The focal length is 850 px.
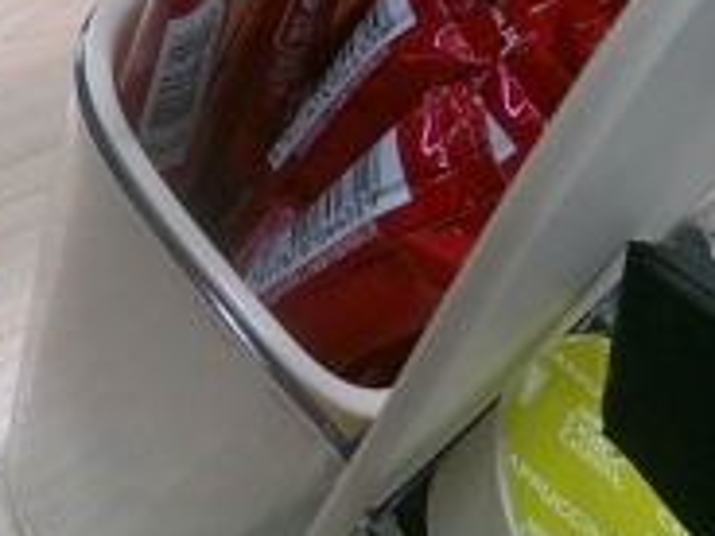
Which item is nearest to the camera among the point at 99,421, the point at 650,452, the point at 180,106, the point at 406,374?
the point at 406,374

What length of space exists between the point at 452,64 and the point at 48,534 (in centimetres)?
13.6

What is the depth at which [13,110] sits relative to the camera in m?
0.270

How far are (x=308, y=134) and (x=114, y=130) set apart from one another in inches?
1.46

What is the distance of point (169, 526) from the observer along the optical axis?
131 mm

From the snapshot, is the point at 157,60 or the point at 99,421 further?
the point at 99,421

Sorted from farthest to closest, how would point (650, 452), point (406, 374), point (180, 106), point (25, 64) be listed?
point (25, 64), point (180, 106), point (650, 452), point (406, 374)

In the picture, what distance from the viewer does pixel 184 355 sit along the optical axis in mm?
105

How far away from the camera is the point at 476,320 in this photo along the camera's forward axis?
6.3 cm

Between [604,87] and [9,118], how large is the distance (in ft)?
0.838

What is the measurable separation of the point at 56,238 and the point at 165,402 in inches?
1.33

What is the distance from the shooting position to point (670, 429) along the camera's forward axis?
0.087 metres

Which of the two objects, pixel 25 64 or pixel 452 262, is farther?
pixel 25 64

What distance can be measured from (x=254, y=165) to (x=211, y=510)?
57 mm

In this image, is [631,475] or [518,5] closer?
[631,475]

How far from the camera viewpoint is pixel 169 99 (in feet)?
0.360

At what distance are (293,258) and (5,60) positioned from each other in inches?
8.37

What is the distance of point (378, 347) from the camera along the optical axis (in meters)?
0.112

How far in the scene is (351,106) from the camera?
12.4 centimetres

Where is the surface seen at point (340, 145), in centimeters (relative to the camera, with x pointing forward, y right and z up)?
(12.7, -0.3, 1.8)

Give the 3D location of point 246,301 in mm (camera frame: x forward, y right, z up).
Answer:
(95, -13, -4)

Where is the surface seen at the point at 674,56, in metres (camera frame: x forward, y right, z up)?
(0.054, 0.018, 0.013)

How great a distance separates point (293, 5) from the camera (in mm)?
122
